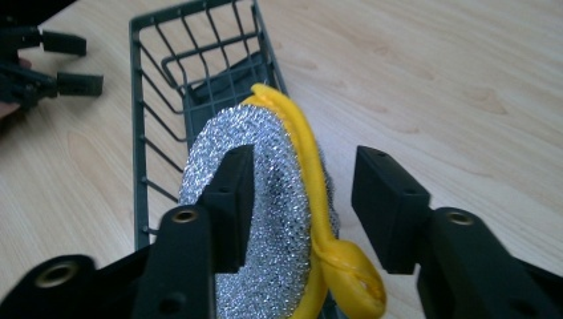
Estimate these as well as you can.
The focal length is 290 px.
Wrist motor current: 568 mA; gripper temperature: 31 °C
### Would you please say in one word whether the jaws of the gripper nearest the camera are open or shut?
Open

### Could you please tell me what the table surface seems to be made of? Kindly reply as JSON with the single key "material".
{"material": "wood"}

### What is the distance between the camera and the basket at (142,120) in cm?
17.1 cm

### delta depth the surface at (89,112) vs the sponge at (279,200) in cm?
20.9 cm

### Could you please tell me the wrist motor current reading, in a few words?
It is 568 mA

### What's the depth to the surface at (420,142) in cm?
24.7 cm

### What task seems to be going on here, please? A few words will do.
Moving a sponge into or out of a basket

